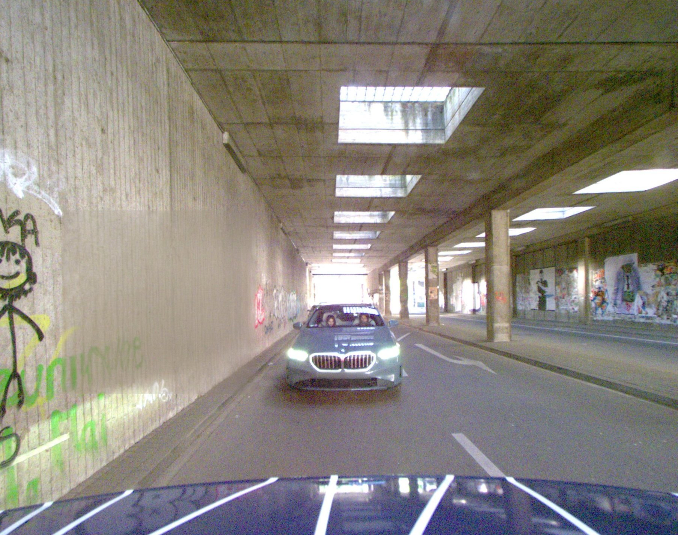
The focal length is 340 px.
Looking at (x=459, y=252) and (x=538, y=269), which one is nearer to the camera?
(x=538, y=269)

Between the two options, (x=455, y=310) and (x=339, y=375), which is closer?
(x=339, y=375)

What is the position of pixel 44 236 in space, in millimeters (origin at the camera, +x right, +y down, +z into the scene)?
(-2228, -227, 2584)

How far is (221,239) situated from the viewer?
6.78 m

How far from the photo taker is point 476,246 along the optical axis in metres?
22.8

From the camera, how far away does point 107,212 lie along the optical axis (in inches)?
130

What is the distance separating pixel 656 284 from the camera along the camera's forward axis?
14230 millimetres

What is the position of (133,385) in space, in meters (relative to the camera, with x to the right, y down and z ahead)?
(-2.21, 1.27, 3.50)

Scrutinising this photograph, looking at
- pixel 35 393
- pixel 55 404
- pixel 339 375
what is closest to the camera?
pixel 35 393

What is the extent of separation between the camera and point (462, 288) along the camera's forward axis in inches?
1384

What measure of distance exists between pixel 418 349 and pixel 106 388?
9367 mm

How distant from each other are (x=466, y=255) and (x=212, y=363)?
80.8 feet

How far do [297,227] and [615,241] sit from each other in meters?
14.8

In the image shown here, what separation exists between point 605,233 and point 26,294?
820 inches

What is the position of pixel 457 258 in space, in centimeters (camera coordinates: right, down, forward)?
(974, -66, 2874)

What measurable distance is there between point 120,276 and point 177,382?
1.82 meters

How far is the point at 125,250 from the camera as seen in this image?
3.60 meters

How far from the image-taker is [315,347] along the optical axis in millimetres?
5468

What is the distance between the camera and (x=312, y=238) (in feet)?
59.4

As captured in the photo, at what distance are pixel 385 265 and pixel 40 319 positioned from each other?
98.1 ft

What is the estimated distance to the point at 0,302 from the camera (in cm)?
216

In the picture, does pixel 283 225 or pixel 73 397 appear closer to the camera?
pixel 73 397

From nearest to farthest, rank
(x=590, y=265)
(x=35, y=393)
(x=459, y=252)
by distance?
(x=35, y=393) < (x=590, y=265) < (x=459, y=252)
